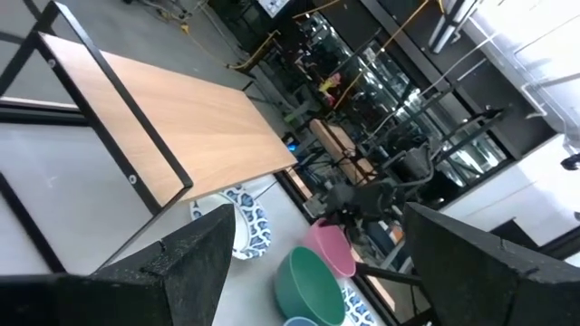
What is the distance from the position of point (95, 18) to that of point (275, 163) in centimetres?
224.6

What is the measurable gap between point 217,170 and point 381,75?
3727 mm

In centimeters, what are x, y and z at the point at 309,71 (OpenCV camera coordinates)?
(21.1, -119.4, 368.8)

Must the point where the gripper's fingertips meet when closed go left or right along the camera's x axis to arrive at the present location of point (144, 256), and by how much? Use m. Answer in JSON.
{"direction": "left", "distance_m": 0.044}

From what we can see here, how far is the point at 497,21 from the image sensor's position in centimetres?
323.4

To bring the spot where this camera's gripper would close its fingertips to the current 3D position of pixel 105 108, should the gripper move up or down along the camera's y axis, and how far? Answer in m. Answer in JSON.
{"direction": "up", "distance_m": 0.070}

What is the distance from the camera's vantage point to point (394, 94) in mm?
3704

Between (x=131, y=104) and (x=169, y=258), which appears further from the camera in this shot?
(x=131, y=104)

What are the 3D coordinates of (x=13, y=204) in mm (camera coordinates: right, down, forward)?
(-278, 38, 289)

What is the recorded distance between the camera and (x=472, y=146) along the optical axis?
12.497ft

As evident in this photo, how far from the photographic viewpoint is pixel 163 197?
0.241m

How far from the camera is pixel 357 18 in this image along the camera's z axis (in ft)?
11.719

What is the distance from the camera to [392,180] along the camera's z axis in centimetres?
58.5

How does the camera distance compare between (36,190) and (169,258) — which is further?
(36,190)

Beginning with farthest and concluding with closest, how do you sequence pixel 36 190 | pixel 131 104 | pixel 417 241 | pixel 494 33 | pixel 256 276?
pixel 494 33
pixel 256 276
pixel 36 190
pixel 131 104
pixel 417 241

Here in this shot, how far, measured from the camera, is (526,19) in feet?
9.803

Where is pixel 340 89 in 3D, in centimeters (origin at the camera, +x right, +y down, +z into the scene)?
(60.1, -97.2, 371.2)

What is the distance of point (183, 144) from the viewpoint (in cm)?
32.2

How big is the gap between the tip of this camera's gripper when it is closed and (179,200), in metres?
0.187

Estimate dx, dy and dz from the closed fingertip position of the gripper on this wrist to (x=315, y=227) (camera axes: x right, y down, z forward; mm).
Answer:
(41, 119, 547)

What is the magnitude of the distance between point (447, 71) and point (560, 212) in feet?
7.052

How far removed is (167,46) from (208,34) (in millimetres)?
1141

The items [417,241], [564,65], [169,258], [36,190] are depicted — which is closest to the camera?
[169,258]

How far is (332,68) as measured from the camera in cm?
366.1

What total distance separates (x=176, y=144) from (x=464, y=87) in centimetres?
417.3

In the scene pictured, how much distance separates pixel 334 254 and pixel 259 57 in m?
3.461

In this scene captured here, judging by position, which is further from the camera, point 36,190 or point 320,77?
point 320,77
